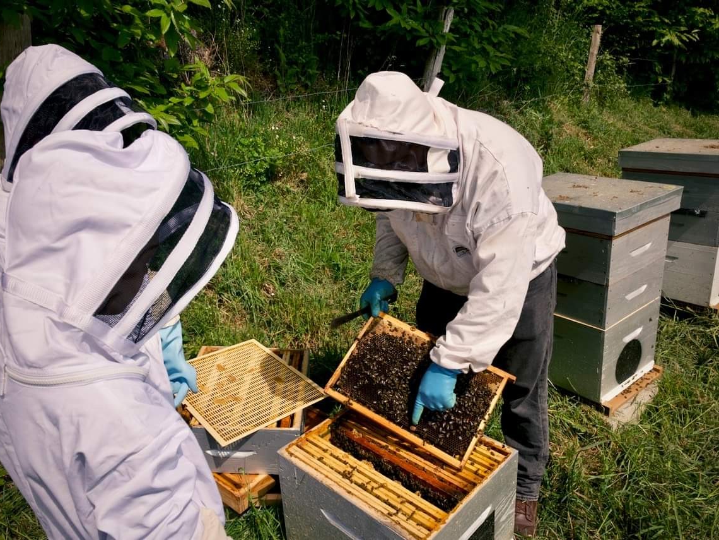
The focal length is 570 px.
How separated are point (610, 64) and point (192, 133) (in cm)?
884

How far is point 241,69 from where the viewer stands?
611 centimetres

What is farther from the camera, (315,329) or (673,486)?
(315,329)

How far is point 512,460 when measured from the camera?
2.43 m

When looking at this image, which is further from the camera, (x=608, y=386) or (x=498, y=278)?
(x=608, y=386)

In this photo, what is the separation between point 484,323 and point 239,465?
148 centimetres

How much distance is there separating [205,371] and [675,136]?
9715mm

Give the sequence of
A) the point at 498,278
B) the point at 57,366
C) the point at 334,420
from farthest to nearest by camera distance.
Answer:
the point at 334,420, the point at 498,278, the point at 57,366

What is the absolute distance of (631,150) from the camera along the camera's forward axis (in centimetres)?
437

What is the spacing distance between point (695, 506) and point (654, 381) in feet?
3.59

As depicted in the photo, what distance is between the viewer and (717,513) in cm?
291

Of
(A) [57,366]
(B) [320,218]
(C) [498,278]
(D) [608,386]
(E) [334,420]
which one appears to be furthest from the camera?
(B) [320,218]

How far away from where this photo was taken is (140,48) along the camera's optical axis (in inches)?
156

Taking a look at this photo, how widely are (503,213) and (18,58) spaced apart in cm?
184

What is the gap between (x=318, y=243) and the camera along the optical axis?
4872mm

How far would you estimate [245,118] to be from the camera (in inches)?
212

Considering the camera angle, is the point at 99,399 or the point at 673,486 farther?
the point at 673,486

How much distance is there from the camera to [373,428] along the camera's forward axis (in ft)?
8.59

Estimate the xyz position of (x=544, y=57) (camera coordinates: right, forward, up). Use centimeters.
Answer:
(285, 878, 327)

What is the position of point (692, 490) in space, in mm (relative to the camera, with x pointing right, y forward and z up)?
(1802, 3110, -1194)

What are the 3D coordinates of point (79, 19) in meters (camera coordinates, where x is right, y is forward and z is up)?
(-1.72, 3.42, 1.53)

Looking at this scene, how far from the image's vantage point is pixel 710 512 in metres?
2.94

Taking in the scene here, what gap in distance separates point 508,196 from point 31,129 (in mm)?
1674
